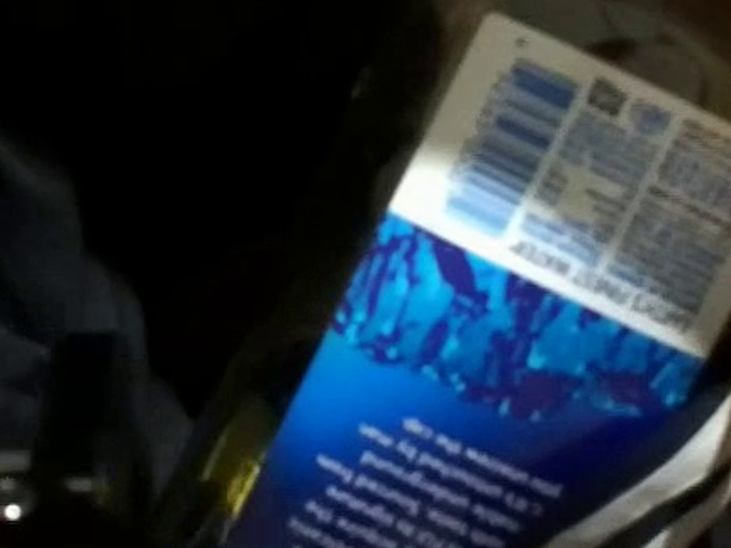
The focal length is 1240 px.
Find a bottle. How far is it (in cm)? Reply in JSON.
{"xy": [516, 360], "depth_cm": 17.0}
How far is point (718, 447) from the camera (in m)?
0.17
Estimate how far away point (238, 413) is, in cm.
19.2
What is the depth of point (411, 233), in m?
0.17
